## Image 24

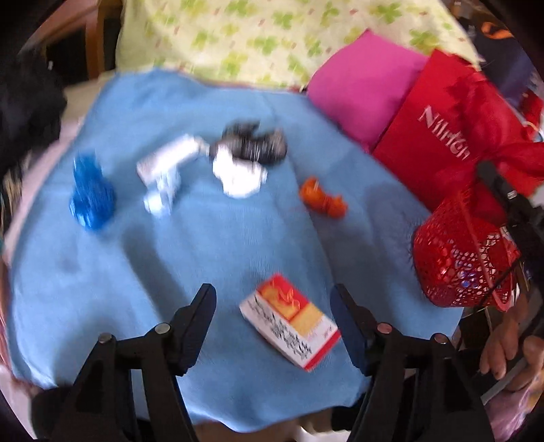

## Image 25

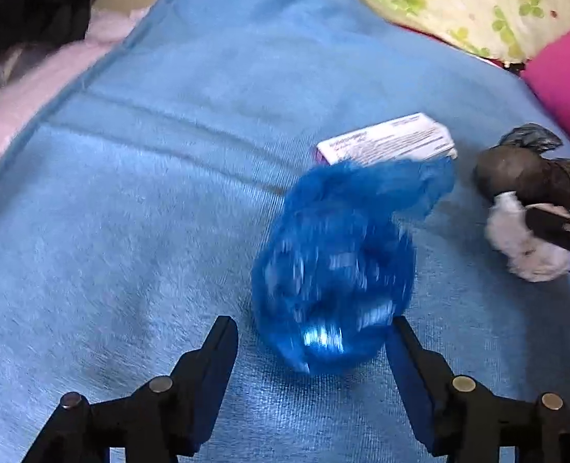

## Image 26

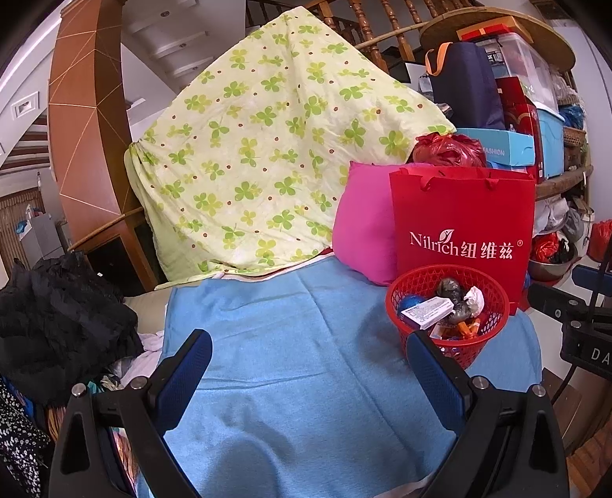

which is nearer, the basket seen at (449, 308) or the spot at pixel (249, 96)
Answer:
basket seen at (449, 308)
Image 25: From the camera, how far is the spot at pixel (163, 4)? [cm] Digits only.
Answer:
34.3
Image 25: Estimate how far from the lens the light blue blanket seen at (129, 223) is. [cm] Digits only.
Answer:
17.0
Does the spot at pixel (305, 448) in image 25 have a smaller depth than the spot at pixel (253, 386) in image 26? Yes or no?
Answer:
yes
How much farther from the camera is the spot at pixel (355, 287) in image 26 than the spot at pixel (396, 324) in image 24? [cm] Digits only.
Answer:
50.0
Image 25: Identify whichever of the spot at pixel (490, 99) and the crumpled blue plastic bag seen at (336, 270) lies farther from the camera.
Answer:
spot at pixel (490, 99)
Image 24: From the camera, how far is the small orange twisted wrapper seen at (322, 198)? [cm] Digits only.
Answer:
27.6
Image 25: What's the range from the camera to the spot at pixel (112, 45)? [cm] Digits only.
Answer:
32.4
